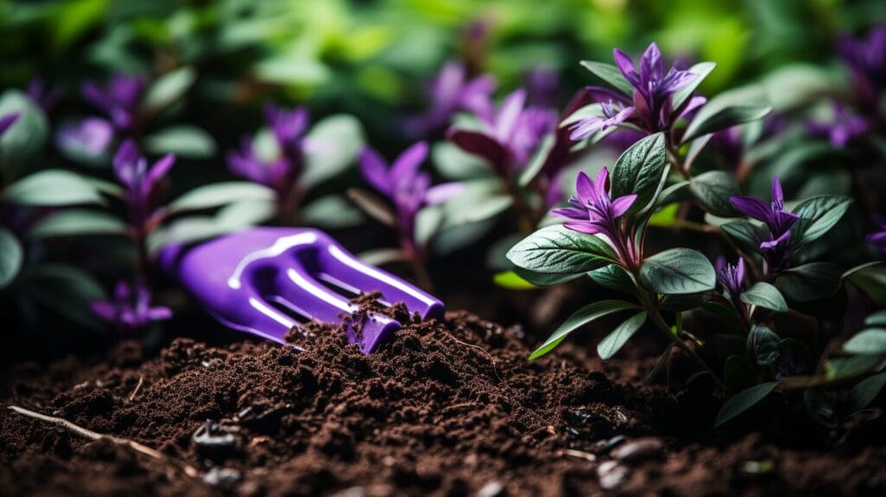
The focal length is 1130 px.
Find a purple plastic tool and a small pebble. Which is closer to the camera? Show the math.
Purple plastic tool: pixel (289, 283), depth ≈ 51.1 cm
Small pebble: pixel (638, 449), depth ≈ 41.6 cm
Comparison: 41.6 < 51.1
Answer: small pebble
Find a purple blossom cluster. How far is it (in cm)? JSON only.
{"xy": [642, 99], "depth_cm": 46.3}
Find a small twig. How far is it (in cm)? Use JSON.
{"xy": [110, 437], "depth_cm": 43.3}
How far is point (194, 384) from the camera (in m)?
0.468
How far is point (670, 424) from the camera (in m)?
0.456
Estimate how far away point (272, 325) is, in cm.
49.5
